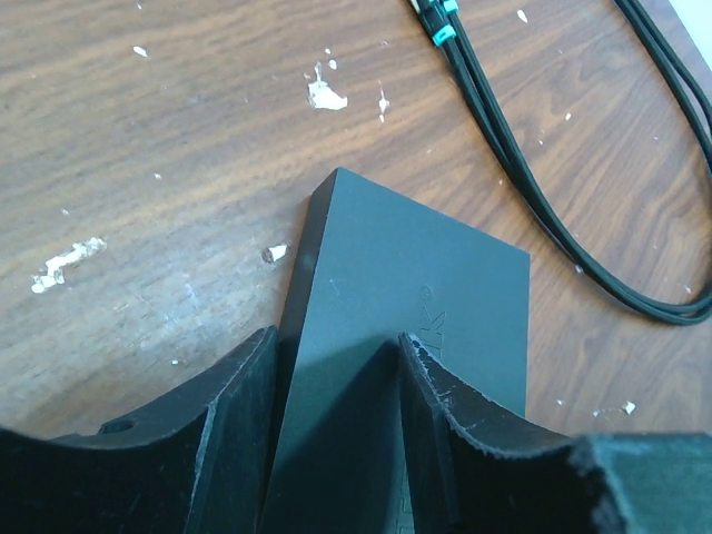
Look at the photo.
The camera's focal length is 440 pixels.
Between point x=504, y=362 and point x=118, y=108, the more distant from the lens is point x=504, y=362.
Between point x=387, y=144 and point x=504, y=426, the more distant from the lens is point x=387, y=144.
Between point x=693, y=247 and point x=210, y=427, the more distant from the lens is point x=693, y=247.
